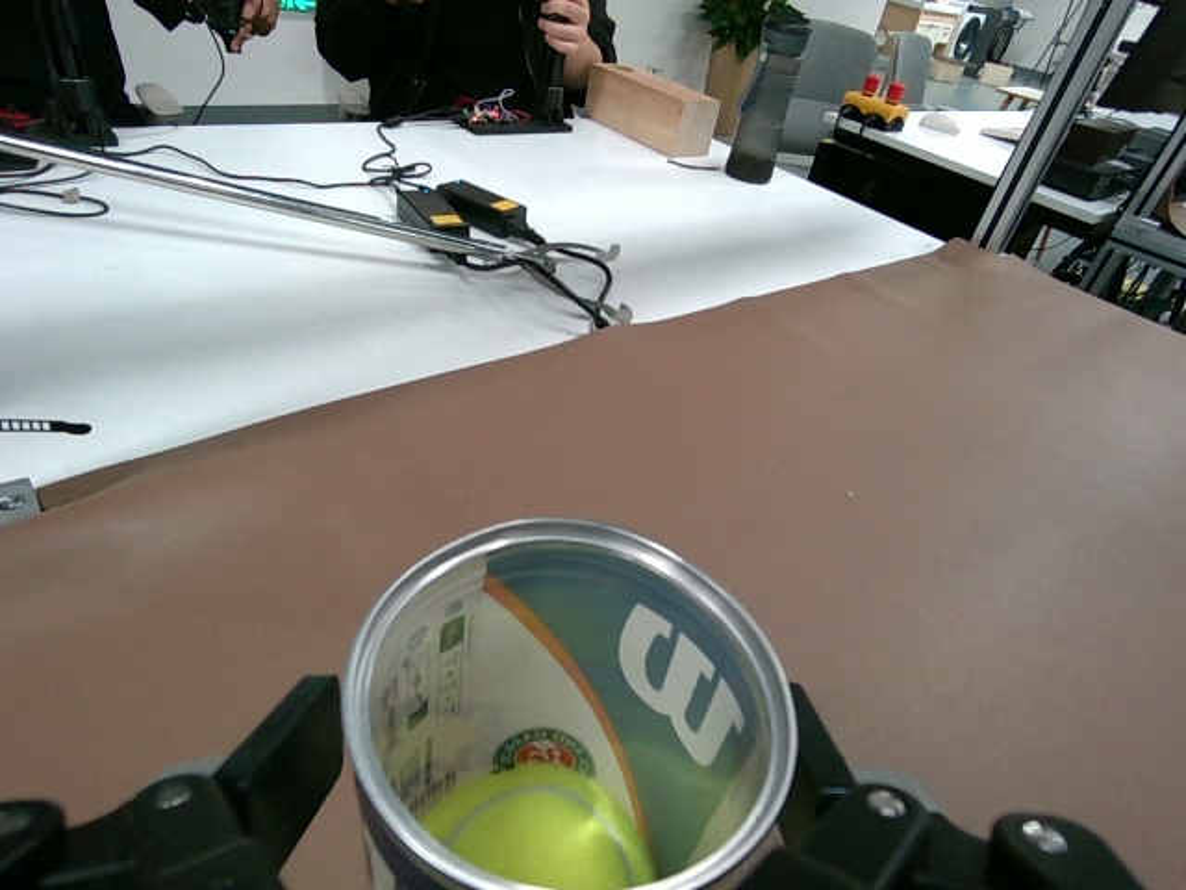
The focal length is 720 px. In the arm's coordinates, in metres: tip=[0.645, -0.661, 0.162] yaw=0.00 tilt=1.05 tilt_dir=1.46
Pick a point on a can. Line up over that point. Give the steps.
Can: at (705, 668)
Going straight down, the gripper lands at: (544, 762)
Offset right in the image: about 0.030 m
Offset up in the image: about 0.000 m
Image right, in the arm's axes = (cos(yaw), sin(yaw)) = (cos(0.00), sin(0.00)) = (1.000, 0.000)
Image up, in the arm's axes = (-sin(yaw), cos(yaw)) = (0.000, 1.000)
Move = offset right * image right + offset up * image up = 0.030 * (1.000, 0.000) + 0.000 * (0.000, 1.000) = (0.030, 0.000) m
Target = tip + move = (0.645, -0.661) + (0.030, 0.000) = (0.675, -0.661) m
Length of the move = sqrt(0.030^2 + 0.000^2) = 0.030 m
Already lined up (within 0.02 m)? 0.030 >= 0.02, so no
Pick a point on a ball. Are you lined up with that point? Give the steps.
Ball: at (527, 831)
Going straight down, the gripper lands at: (544, 762)
Offset right in the image: about -0.002 m
Offset up in the image: about -0.014 m
Image right, in the arm's axes = (cos(yaw), sin(yaw)) = (cos(0.00), sin(0.00)) = (1.000, 0.000)
Image up, in the arm's axes = (-sin(yaw), cos(yaw)) = (0.000, 1.000)
Move = offset right * image right + offset up * image up = -0.002 * (1.000, 0.000) + (-0.014) * (0.000, 1.000) = (-0.002, -0.014) m
Target = tip + move = (0.645, -0.661) + (-0.002, -0.014) = (0.643, -0.675) m
Length of the move = sqrt((-0.002)^2 + (-0.014)^2) = 0.014 m
Lined up (within 0.02 m)? 0.014 < 0.02, so yes
